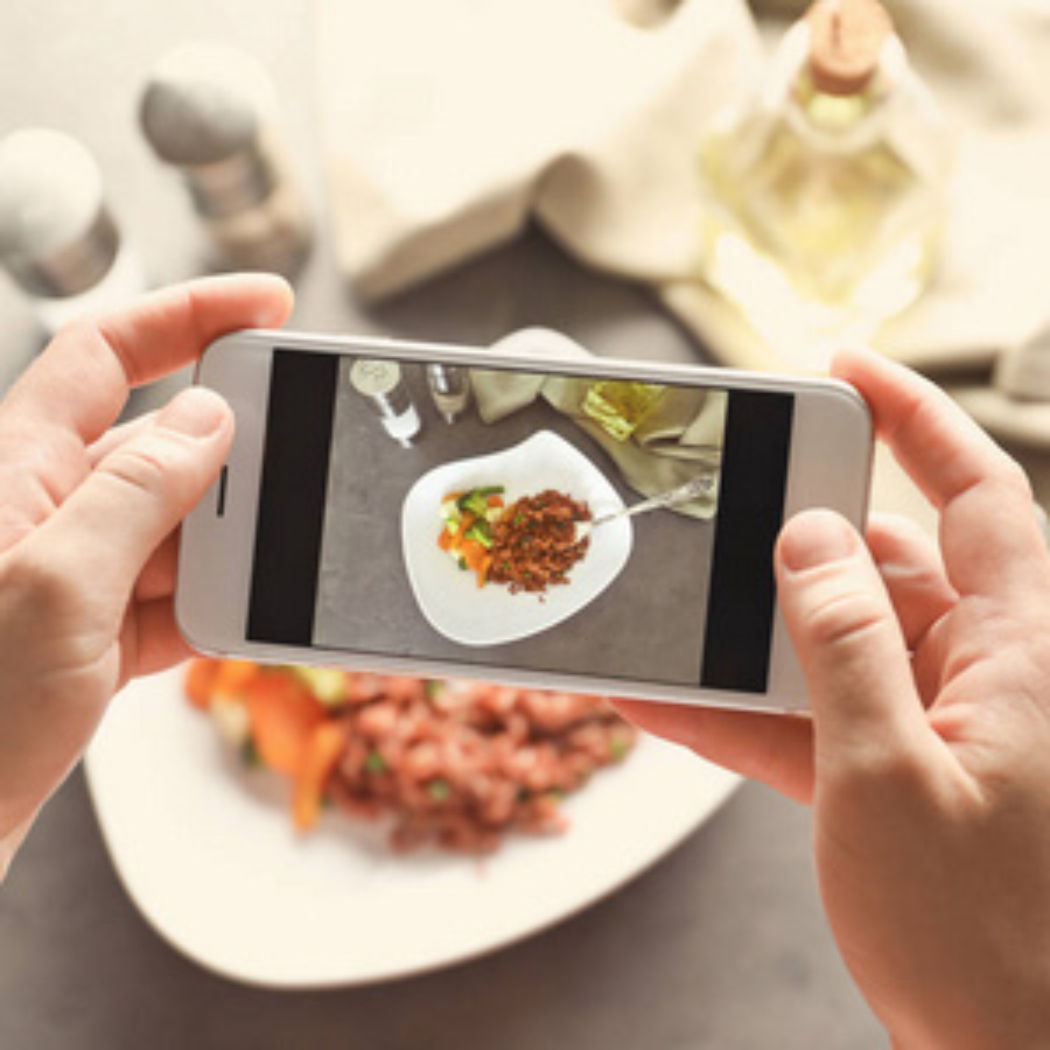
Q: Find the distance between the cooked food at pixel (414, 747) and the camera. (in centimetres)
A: 70.5 cm
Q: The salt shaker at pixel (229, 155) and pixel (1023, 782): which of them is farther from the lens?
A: the salt shaker at pixel (229, 155)
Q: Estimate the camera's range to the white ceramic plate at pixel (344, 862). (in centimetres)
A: 69.7 cm
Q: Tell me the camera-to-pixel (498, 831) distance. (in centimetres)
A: 69.2 cm
